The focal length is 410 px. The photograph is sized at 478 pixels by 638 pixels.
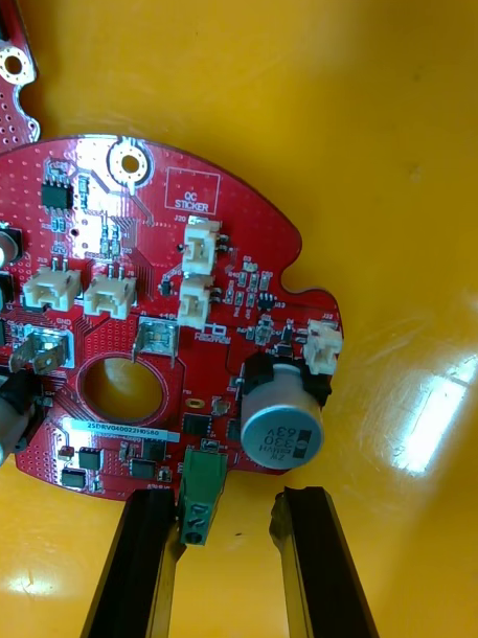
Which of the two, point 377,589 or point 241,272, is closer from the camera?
point 241,272

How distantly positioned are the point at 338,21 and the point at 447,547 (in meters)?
0.134

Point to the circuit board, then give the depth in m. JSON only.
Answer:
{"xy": [148, 296], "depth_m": 0.084}

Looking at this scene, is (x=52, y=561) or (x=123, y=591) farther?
(x=52, y=561)

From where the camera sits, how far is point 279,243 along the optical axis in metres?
0.078

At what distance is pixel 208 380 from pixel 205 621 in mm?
86

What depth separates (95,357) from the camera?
0.091m

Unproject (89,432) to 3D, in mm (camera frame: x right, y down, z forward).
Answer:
(-37, 28, 101)

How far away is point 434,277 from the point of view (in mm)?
93

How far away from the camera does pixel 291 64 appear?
0.078 metres

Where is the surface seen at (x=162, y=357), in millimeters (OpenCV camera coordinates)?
(-17, 8, 91)

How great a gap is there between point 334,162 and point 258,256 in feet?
0.086

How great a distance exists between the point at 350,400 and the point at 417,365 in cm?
1.8

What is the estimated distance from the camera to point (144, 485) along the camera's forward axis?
0.107 metres

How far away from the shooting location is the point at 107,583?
0.251 ft

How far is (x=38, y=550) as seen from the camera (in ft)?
0.388

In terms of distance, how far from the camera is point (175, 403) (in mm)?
97

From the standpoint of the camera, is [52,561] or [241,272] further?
[52,561]
